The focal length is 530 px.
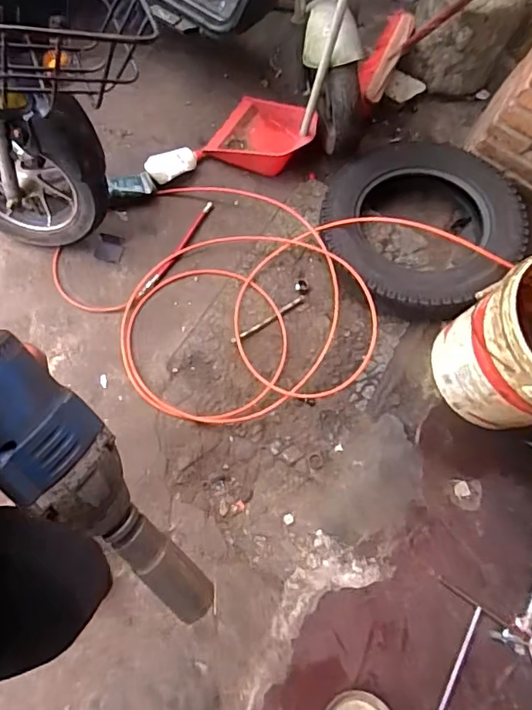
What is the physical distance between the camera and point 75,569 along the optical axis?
551 mm

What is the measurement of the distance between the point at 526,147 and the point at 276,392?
2.911 ft

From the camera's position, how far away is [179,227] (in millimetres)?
1421

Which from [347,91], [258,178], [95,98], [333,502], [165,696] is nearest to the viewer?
[95,98]

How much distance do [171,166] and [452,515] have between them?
1112 millimetres

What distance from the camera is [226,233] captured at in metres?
1.44

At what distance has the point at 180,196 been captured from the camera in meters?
1.45

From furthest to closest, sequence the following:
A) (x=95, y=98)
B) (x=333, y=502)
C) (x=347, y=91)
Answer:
(x=347, y=91), (x=333, y=502), (x=95, y=98)

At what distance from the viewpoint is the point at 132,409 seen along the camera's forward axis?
1.25 metres

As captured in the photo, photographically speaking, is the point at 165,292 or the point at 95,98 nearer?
the point at 95,98

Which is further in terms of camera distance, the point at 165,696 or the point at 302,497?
the point at 302,497

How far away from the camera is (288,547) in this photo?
120.8cm

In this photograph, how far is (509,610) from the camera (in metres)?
1.22

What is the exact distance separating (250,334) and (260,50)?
914mm

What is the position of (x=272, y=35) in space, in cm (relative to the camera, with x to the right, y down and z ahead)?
(1.2, -97.6, 151.1)

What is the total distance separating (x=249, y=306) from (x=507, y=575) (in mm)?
796

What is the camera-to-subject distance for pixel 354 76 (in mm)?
1330

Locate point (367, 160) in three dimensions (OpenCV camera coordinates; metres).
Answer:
(0.290, -0.599, 1.579)

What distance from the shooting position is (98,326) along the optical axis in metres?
1.33

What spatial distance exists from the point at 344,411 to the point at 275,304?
1.039ft

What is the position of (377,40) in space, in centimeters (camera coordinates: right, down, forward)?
(35.0, -102.5, 165.2)

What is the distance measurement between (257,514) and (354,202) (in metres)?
0.99

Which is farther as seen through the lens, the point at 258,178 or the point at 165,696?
the point at 258,178
